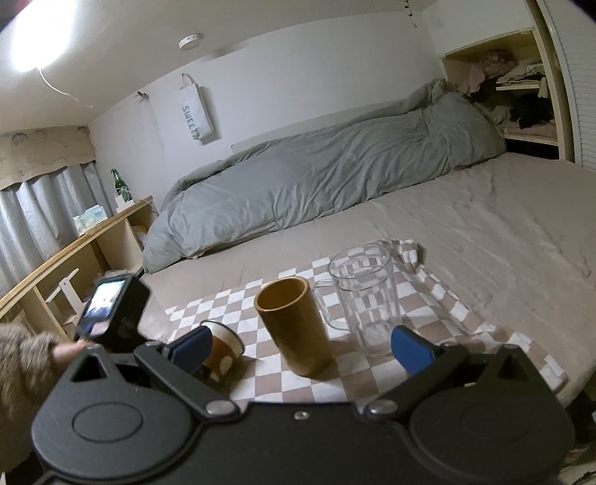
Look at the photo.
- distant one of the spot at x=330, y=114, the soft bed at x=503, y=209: the spot at x=330, y=114
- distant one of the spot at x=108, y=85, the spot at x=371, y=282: the spot at x=108, y=85
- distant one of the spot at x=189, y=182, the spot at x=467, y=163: the spot at x=189, y=182
